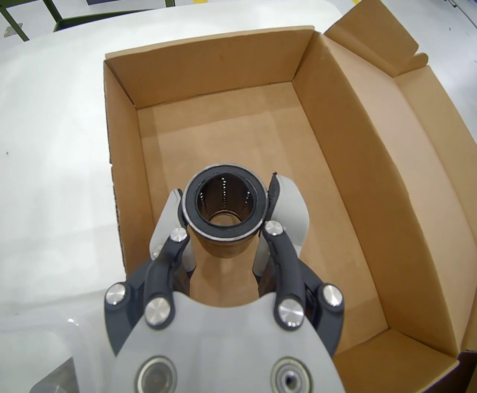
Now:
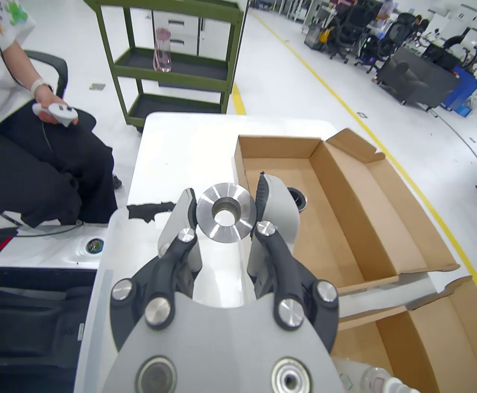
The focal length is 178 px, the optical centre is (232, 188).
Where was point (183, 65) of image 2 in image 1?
out of view
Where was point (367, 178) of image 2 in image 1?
[401, 108]
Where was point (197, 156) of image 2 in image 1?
[62, 124]
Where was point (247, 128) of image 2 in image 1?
[163, 37]
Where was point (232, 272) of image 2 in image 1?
hidden
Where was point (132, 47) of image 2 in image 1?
out of view
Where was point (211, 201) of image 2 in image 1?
moved
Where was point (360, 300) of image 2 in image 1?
hidden
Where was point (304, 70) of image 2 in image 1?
out of view
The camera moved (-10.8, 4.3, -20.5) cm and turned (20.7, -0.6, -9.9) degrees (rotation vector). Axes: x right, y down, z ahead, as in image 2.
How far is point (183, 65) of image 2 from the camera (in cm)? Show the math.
Match in image 1: out of view, so can't triangulate
Depth ≈ 108.5 cm
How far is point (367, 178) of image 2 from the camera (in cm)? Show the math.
Match in image 1: (401, 108)
Lens distortion: too large to triangulate
Depth ≈ 44.1 cm
